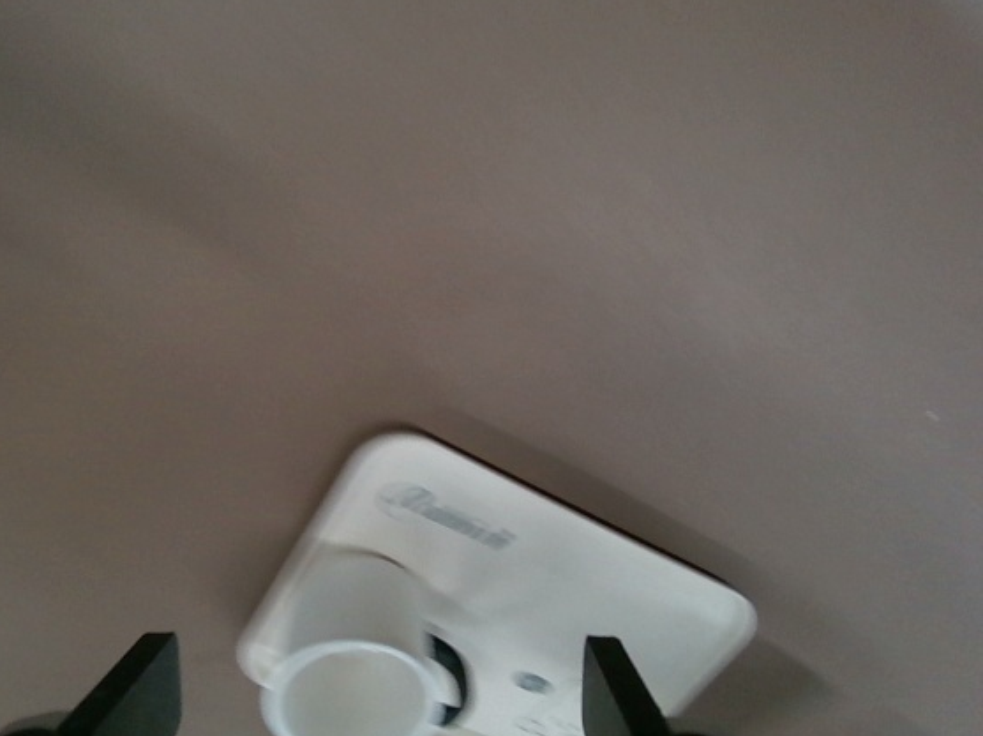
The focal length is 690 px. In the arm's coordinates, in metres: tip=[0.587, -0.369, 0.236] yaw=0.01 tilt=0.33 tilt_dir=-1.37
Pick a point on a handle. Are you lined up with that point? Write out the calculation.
Handle: at (447, 657)
Where the gripper would land: (375, 355)
Gap right in the image ~ 0.040 m
Gap up in the image ~ -0.222 m
Image right, in the arm's axes = (cos(yaw), sin(yaw)) = (cos(0.01), sin(0.01)) = (1.000, 0.010)
Image up, in the arm's axes = (-sin(yaw), cos(yaw)) = (-0.010, 1.000)
Move = gap right * image right + gap up * image up = 0.040 * (1.000, 0.010) + (-0.222) * (-0.010, 1.000) = (0.042, -0.222) m
Target = tip + move = (0.587, -0.369) + (0.042, -0.222) = (0.629, -0.591) m
Length of the move = sqrt(0.042**2 + (-0.222)**2) = 0.226 m
Lined up (within 0.02 m)? 0.226 >= 0.02, so no
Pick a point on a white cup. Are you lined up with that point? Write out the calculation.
White cup: at (350, 698)
Where the gripper would land: (375, 355)
Gap right in the image ~ -0.025 m
Gap up in the image ~ -0.206 m
Image right, in the arm's axes = (cos(yaw), sin(yaw)) = (cos(0.01), sin(0.01)) = (1.000, 0.010)
Image up, in the arm's axes = (-sin(yaw), cos(yaw)) = (-0.010, 1.000)
Move = gap right * image right + gap up * image up = -0.025 * (1.000, 0.010) + (-0.206) * (-0.010, 1.000) = (-0.023, -0.206) m
Target = tip + move = (0.587, -0.369) + (-0.023, -0.206) = (0.564, -0.575) m
Length of the move = sqrt((-0.023)**2 + (-0.206)**2) = 0.207 m
Lined up (within 0.02 m)? 0.207 >= 0.02, so no
